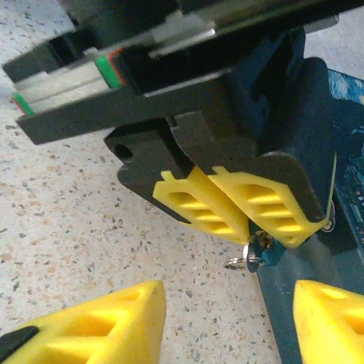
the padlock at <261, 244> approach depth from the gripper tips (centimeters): 2.3
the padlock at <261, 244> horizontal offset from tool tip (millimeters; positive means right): 12
